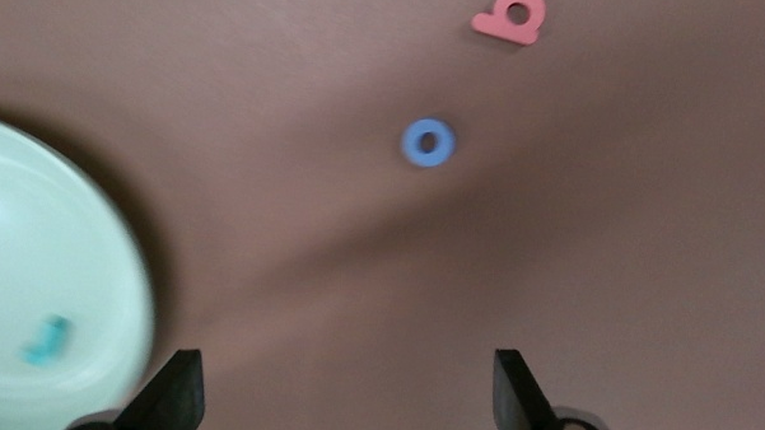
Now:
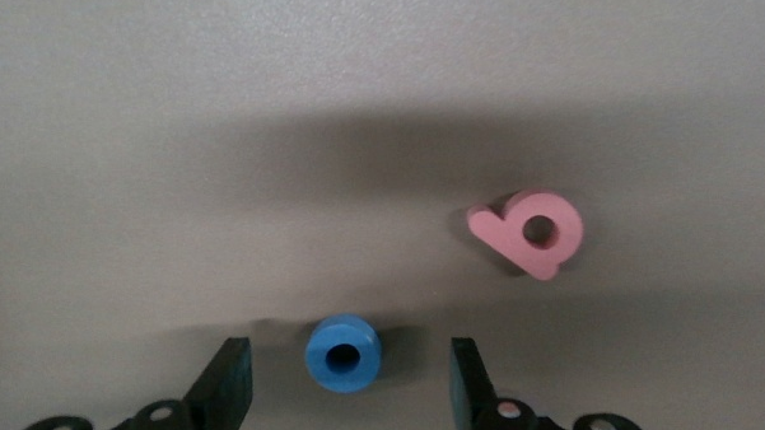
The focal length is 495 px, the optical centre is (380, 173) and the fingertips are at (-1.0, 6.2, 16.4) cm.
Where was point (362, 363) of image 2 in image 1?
[442, 142]
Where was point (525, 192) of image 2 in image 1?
out of view
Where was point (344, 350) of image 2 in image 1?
[427, 137]
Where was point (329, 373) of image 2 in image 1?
[421, 155]
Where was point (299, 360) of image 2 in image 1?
[401, 159]
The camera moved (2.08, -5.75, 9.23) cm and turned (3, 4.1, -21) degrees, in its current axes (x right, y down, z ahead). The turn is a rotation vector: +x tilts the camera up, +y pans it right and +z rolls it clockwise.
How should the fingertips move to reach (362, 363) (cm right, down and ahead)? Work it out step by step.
Same point in image 1: (442, 142)
Lens distortion: small
Without the rotation = (442, 142) rotated by (-3, -4.1, 21) degrees = (409, 185)
Disparity in y = 185 - 363 = -178 px
Pixels from centre = 185 - 173 = 12 px
Depth = (focal length · move down - pixels from centre · move ahead) / disparity = (495 · (-5.75) - 12 · 9.23) / (-178) = (-2846.25 - 110.76) / (-178) = -2957.01 / (-178) = 16.6 cm
Right of the camera = (x - centre x) · depth / focal length = (362 - 380) · 16.6 / 495 = -0.6 cm
Down from the camera = (y - centre y) · depth / focal length = (363 - 173) · 16.6 / 495 = 6.4 cm
From the fingertips = (right, down, depth) - fingertips = (-0.6, 6.4, 16.6) - (-1.0, 6.2, 16.4) = (0.4, 0.2, 0.2) cm
Would closing now pinch that exact spot? yes
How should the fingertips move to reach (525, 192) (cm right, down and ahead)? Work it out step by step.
Same point in image 1: out of view, so can't triangulate
Depth ≈ 15.6 cm
Right of the camera = (x - centre x) · depth / focal length = (525 - 380) · 15.6 / 495 = 4.6 cm
Down from the camera = (y - centre y) · depth / focal length = (192 - 173) · 15.6 / 495 = 0.6 cm
From the fingertips = (right, down, depth) - fingertips = (4.6, 0.6, 15.6) - (-1.0, 6.2, 16.4) = (5.6, -5.6, -0.8) cm
Would closing now pinch that exact spot? no
